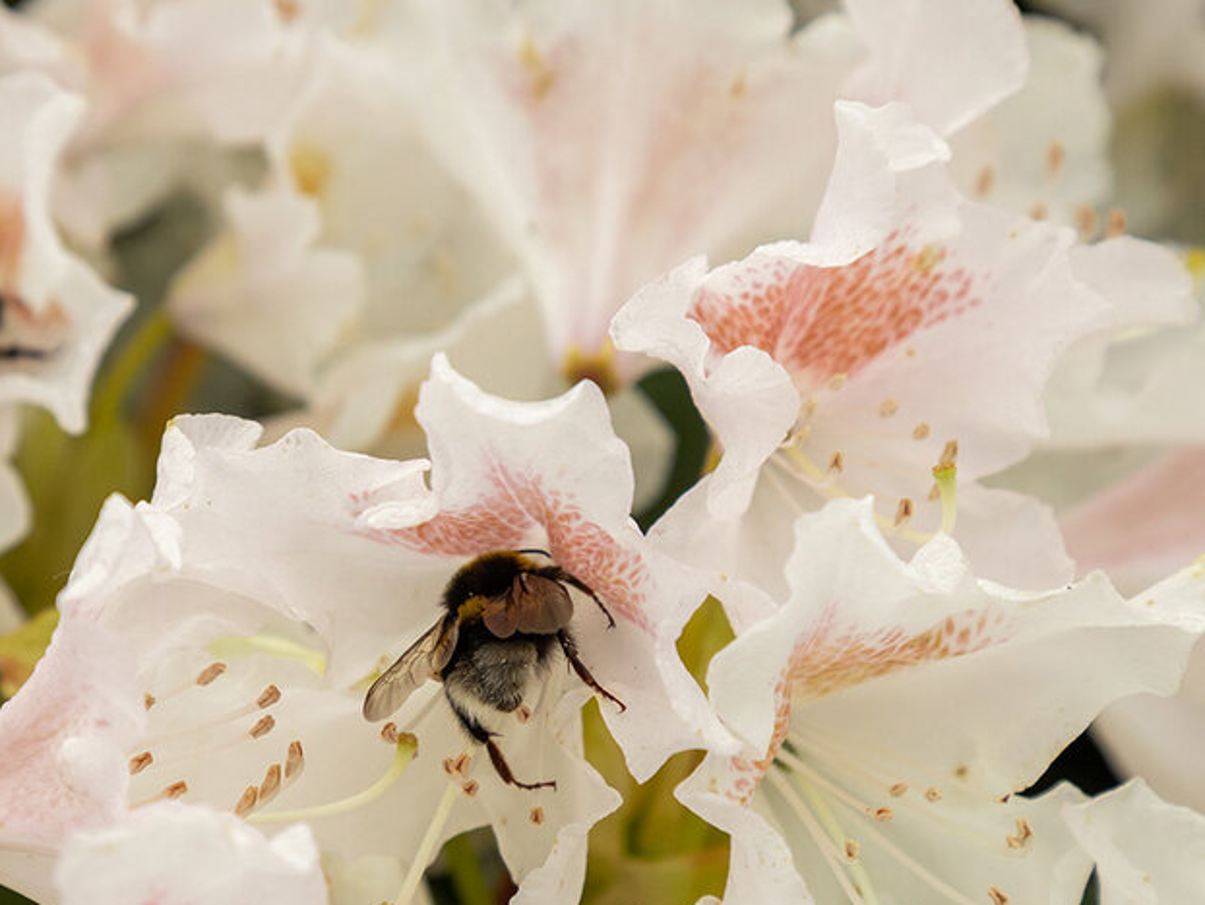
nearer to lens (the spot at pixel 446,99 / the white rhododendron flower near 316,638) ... white rhododendron flower near 316,638
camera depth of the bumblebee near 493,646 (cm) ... 23
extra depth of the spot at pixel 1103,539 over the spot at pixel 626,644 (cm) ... 3
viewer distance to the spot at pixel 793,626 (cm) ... 22
